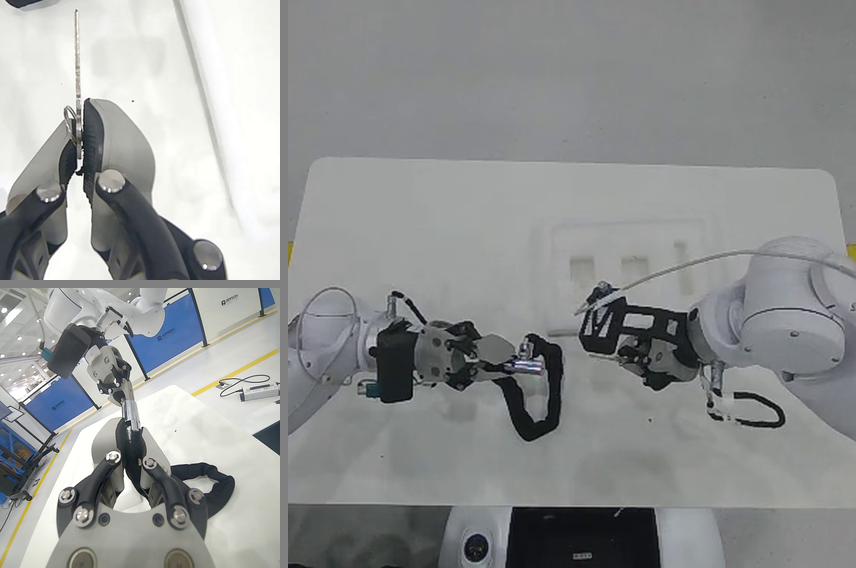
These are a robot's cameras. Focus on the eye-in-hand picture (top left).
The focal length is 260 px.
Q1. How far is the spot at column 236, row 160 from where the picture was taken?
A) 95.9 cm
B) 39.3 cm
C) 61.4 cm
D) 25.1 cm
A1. D) 25.1 cm

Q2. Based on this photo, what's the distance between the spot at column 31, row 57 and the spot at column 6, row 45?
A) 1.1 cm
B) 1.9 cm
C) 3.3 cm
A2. C) 3.3 cm

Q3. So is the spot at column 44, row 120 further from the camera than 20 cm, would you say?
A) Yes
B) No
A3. A) Yes

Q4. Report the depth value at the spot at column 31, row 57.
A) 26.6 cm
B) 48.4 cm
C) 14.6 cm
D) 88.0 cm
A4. A) 26.6 cm

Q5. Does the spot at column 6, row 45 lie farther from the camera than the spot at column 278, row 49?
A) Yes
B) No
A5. A) Yes

